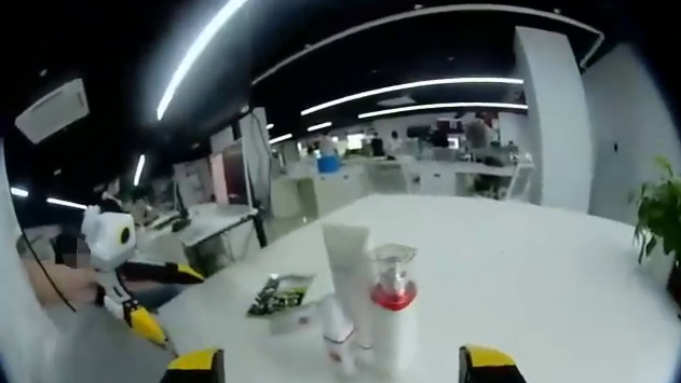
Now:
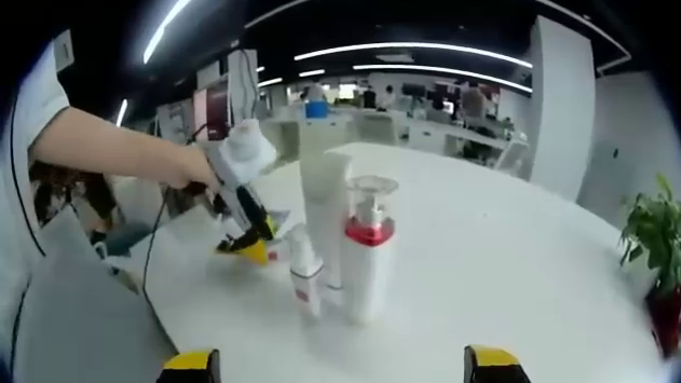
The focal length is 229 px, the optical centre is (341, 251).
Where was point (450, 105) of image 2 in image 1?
[455, 140]
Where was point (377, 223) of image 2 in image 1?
[400, 289]
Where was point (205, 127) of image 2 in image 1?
[224, 191]
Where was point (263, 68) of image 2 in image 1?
[273, 125]
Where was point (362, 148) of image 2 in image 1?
[377, 201]
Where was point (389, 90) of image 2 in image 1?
[394, 134]
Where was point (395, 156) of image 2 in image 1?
[410, 206]
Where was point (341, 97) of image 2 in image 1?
[350, 148]
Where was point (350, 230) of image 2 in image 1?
[376, 297]
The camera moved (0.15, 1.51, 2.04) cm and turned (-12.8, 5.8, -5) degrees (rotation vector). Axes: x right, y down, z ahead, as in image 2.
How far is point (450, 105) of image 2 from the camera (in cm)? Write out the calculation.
Match in image 1: (455, 140)
Lens distortion: too large to triangulate
Estimated depth ≈ 338.8 cm
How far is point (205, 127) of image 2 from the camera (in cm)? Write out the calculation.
Match in image 1: (224, 191)
Lens distortion: too large to triangulate
Estimated depth ≈ 65.4 cm
